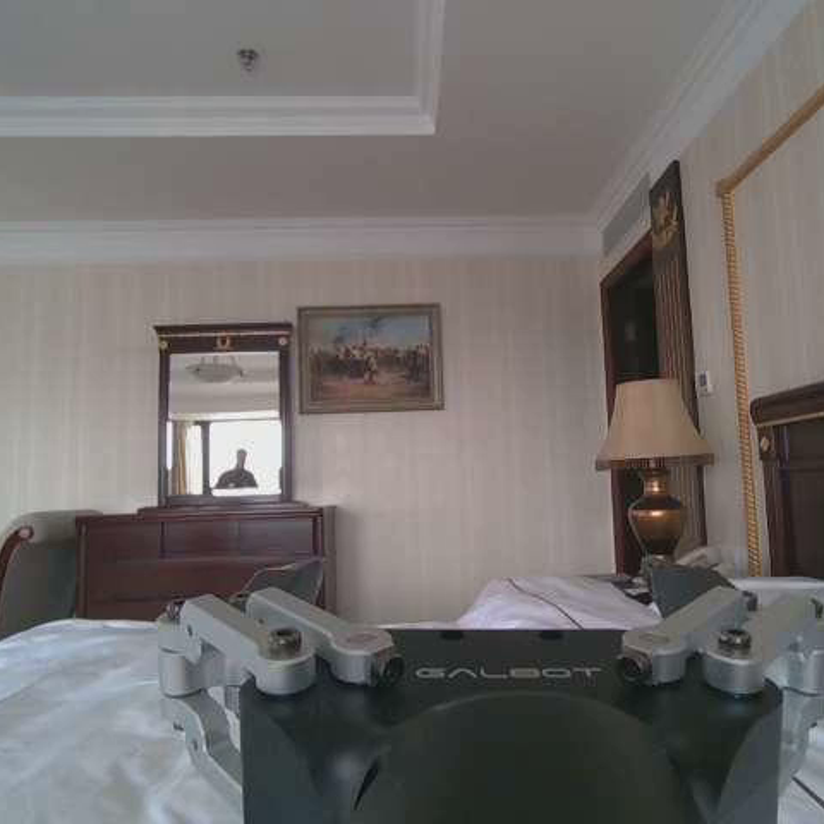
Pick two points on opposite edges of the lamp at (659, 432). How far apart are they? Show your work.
Physical size ≈ 58.4 cm
Opposite edges: (632, 530), (675, 379)
Apparent size = √((675 - 632)² + (530 - 379)²) = 157 px
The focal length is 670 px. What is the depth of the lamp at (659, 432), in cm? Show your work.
Distance = focal length × physical size / apparent size = 670 × 58.4 / 157 = 249.2 cm
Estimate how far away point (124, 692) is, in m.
1.127
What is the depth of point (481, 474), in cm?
377.8
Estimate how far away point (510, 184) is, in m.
3.490
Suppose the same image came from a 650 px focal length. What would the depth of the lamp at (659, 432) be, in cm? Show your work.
Distance = focal length × physical size / apparent size = 650 × 58.4 / 157 = 241.8 cm
